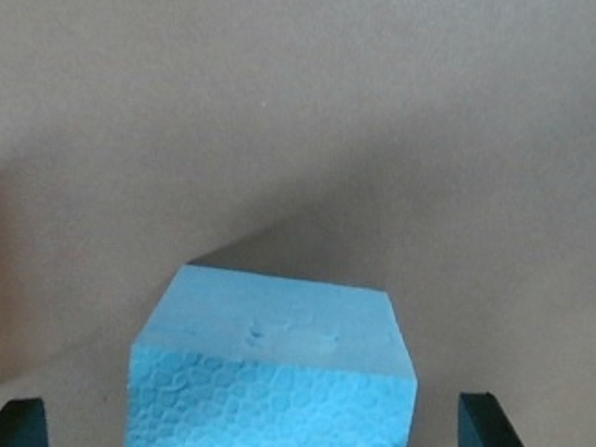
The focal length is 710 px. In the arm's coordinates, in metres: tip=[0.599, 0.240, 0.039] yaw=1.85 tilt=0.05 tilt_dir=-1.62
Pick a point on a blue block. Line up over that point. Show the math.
Blue block: pixel (263, 444)
Spot straight below the gripper: (253, 409)
Gap right in the picture ≈ 0.004 m
Gap up in the picture ≈ 0.002 m
Picture right, in the arm's axes = (cos(yaw), sin(yaw)) = (cos(1.85), sin(1.85)) = (-0.276, 0.961)
Picture up, in the arm's axes = (-sin(yaw), cos(yaw)) = (-0.961, -0.276)
Move = gap right · picture right + gap up · picture up = 0.004 · (-0.276, 0.961) + 0.002 · (-0.961, -0.276) = (-0.003, 0.003) m
New position = tip + move = (0.599, 0.240) + (-0.003, 0.003) = (0.596, 0.243) m
Distance to move = √((-0.003)² + 0.003²) = 0.004 m
Lined up before the move (within 0.02 m)? 0.004 < 0.02, so yes
